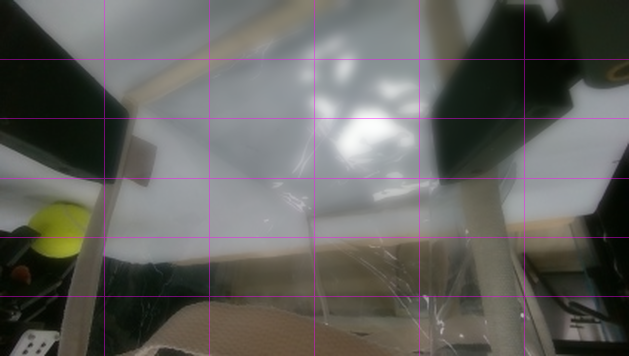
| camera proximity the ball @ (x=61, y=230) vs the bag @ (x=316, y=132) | The bag |
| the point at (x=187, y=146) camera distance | 27.3 centimeters |
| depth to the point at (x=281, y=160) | 28.7 centimeters |
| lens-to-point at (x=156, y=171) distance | 24.0 centimeters |
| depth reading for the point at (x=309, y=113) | 22.7 centimeters |
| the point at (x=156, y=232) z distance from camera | 22.4 centimeters |
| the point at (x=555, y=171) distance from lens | 28.4 centimeters |
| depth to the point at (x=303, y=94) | 21.1 centimeters |
